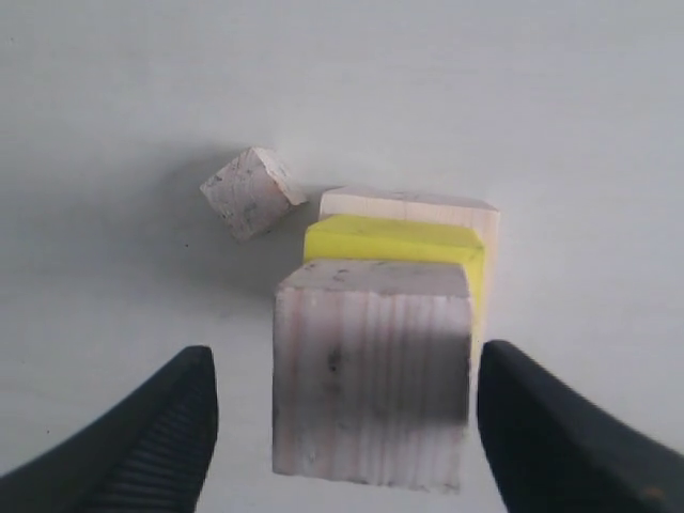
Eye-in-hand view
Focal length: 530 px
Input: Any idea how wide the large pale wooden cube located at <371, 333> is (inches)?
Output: 1.8 inches.
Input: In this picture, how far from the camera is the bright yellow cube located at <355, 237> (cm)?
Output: 17.8 centimeters.
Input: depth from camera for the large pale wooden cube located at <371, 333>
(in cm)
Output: 12.1 centimeters.
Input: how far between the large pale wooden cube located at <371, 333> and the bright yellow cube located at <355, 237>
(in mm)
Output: 61 millimeters.
